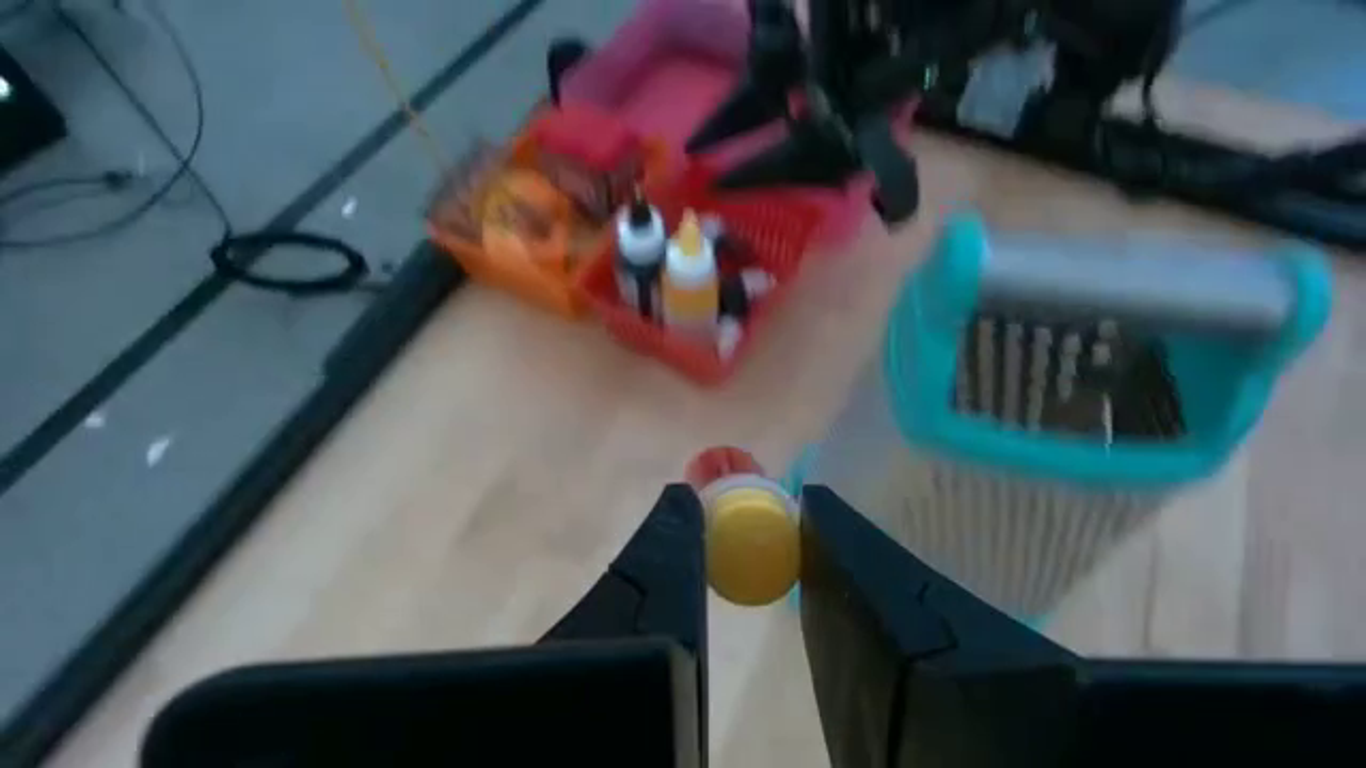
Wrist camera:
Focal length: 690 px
Input: Give an estimate of the overall length of the tiny yellow bottle near (x=690, y=286). I need it in cm. Format: JSON
Output: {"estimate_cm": 7.7}
Input: The tiny yellow bottle near (x=690, y=286) — how wide is it in reality in cm? Format: JSON
Output: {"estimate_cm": 3.1}
Input: Please tell me the depth of the tiny yellow bottle near (x=690, y=286) as seen from the camera. I need it in cm. Format: JSON
Output: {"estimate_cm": 39.9}
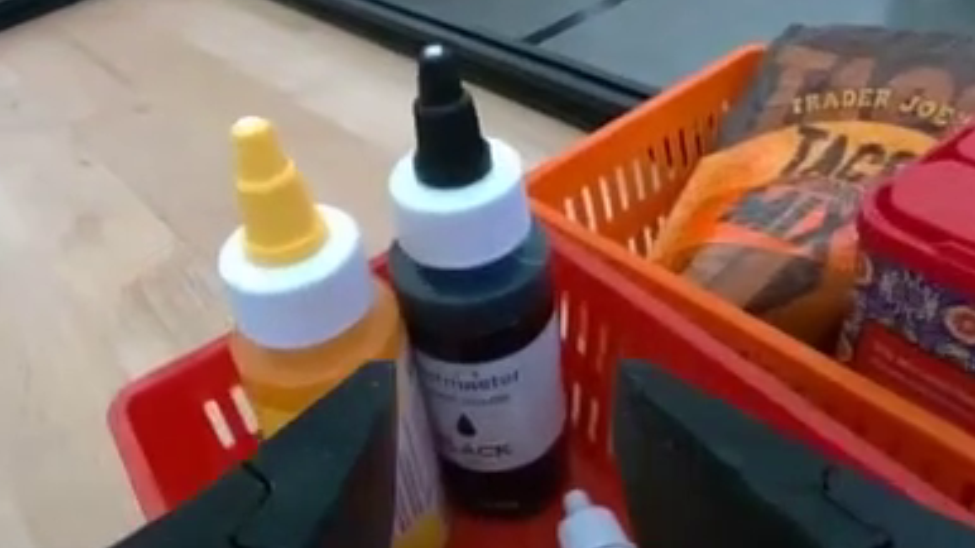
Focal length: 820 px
Input: The black-labelled bottle near (x=473, y=276) — how wide is it in reality in cm? Format: JSON
Output: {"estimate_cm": 3.2}
Input: Please tell me the depth of the black-labelled bottle near (x=473, y=276) as seen from the camera. I need it in cm. Format: JSON
Output: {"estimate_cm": 15.9}
